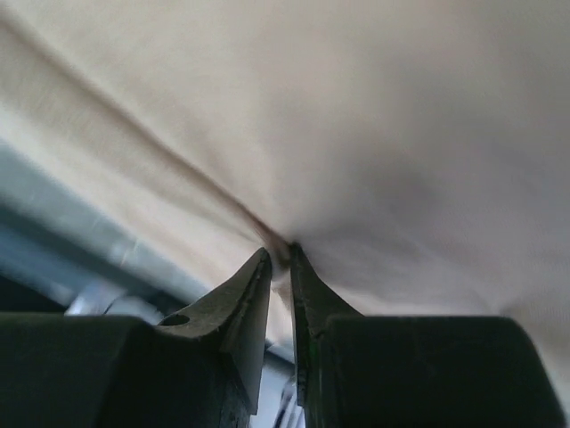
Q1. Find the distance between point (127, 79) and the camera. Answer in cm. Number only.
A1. 10.3

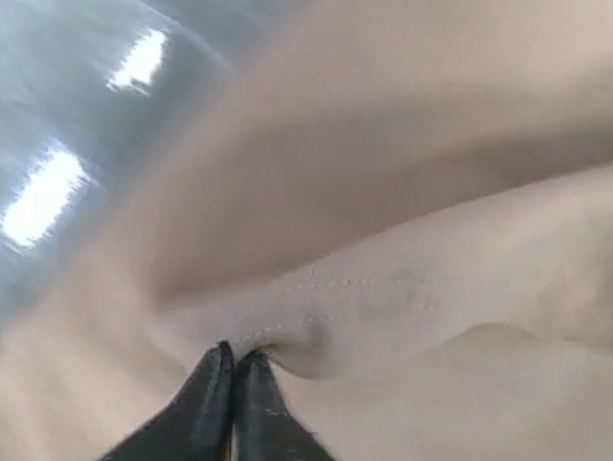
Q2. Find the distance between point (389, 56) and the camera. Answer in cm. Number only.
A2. 19.2

